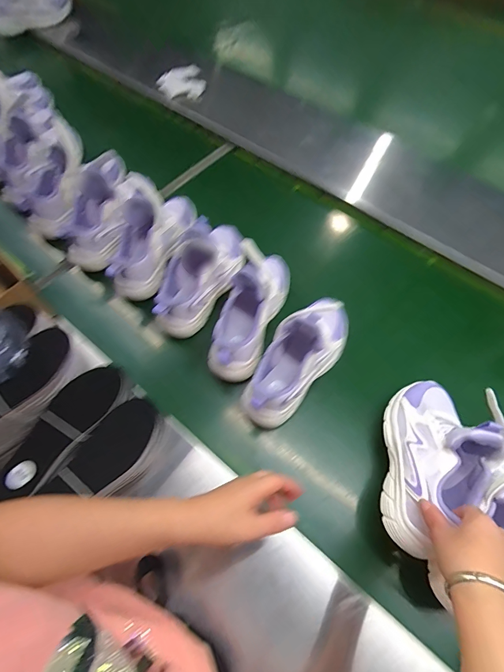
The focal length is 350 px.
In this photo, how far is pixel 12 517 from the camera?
0.967 feet

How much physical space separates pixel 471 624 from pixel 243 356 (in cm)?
37.6

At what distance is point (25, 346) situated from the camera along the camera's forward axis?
48.7cm

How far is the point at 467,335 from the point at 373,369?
0.184 metres

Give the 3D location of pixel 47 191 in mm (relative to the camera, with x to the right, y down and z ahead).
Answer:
(-387, -273, 668)

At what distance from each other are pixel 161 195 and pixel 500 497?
2.629 ft

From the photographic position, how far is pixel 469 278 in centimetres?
67.1

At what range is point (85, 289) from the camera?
688mm

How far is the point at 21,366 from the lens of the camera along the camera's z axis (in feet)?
1.534

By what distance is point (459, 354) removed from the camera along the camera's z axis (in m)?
0.613

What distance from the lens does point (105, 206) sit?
639 mm

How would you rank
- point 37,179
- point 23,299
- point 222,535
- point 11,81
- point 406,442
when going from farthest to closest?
point 11,81
point 37,179
point 23,299
point 406,442
point 222,535

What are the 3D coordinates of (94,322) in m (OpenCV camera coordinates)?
(-0.277, -0.024, 0.621)

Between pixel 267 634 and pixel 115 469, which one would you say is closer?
pixel 115 469

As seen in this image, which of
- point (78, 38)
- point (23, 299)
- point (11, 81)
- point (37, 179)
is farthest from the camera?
point (78, 38)

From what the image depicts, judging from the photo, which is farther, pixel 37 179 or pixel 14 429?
pixel 37 179

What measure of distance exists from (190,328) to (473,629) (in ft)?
1.623

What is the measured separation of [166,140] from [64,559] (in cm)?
100.5

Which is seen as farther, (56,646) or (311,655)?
(311,655)

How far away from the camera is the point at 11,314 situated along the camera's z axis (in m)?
0.501

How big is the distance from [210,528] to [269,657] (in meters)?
0.370

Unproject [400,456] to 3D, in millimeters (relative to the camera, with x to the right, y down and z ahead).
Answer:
(194, 158, 460)

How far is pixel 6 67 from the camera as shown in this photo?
0.807 meters
